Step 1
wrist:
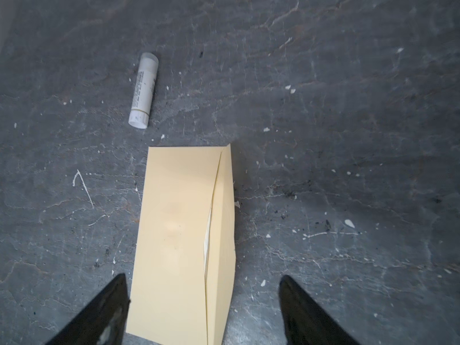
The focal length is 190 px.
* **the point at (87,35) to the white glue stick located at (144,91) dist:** 21 centimeters
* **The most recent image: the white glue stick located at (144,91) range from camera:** 25 centimeters
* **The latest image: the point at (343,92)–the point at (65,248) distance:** 41 centimeters
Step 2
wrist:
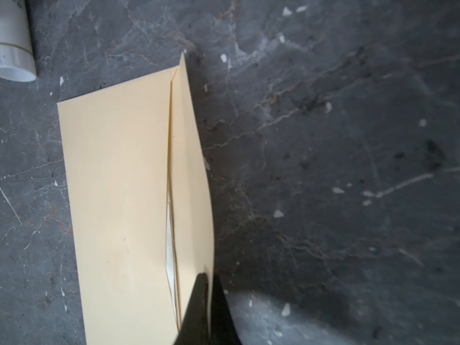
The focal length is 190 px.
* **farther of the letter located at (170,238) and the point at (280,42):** the letter located at (170,238)
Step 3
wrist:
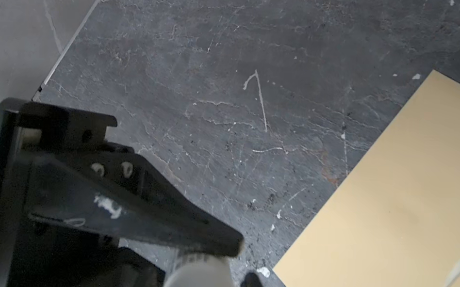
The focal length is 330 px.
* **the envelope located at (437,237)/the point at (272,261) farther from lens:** the point at (272,261)
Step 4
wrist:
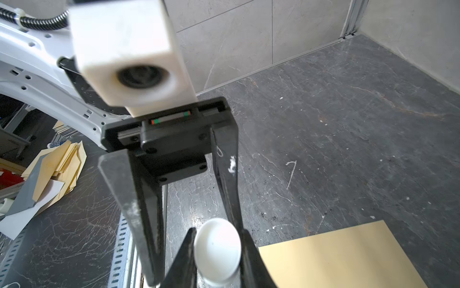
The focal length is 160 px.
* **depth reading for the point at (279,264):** 29 centimeters
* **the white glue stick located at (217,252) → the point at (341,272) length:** 31 centimeters
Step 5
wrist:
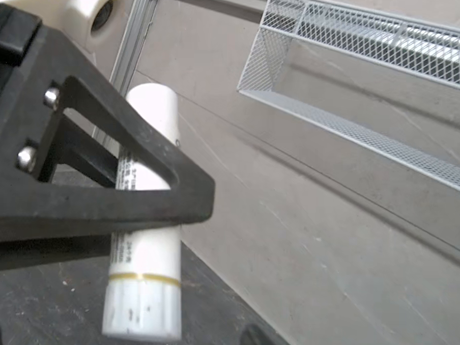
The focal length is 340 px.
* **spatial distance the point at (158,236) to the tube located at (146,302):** 2 centimeters
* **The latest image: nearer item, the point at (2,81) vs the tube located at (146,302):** the point at (2,81)
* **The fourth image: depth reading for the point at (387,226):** 27 centimeters
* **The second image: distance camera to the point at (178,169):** 11 centimeters
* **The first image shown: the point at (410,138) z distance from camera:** 21 centimeters
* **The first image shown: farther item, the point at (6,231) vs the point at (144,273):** the point at (6,231)
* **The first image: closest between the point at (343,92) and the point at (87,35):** the point at (343,92)
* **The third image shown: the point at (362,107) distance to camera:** 31 centimeters
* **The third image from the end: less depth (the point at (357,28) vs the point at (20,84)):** the point at (357,28)
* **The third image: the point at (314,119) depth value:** 33 centimeters
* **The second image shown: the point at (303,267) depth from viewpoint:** 9 centimeters
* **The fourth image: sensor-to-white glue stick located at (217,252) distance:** 8 centimeters
